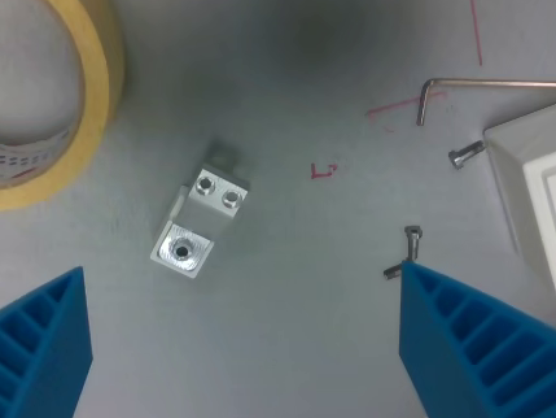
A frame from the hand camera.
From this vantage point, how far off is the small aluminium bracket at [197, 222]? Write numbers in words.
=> thirty-three centimetres
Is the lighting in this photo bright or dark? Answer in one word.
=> Bright
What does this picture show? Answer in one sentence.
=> Blue gripper fingers are seen above a grey surface holding a small metal bracket, a few screws, a hex key, a roll of yellow tape and part of a white container.
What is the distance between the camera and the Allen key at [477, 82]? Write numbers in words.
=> thirty-four centimetres
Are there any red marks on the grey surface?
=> Yes, there are several.
